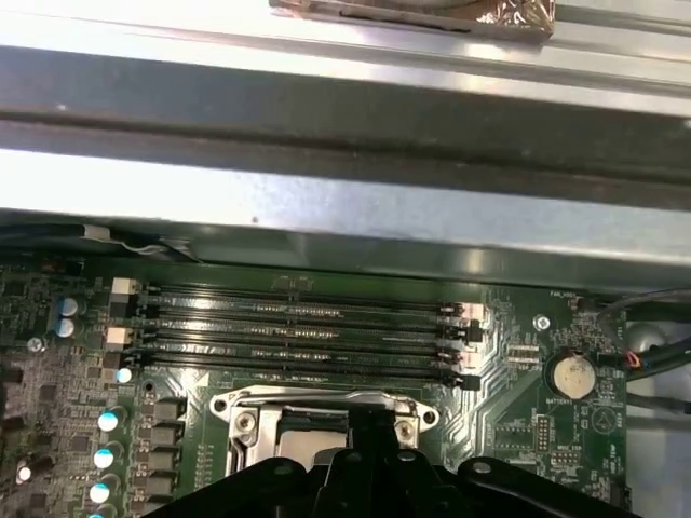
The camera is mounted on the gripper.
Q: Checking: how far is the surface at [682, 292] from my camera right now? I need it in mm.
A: Around 169 mm.
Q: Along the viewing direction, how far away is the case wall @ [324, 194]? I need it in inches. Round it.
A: Around 2 in.
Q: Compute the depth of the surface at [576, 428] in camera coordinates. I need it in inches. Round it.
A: Around 8 in.
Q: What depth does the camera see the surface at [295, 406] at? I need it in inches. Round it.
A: Around 7 in.
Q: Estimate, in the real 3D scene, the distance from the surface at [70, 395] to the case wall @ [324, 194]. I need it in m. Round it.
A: Around 0.19 m.
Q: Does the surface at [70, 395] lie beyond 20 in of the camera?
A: No.
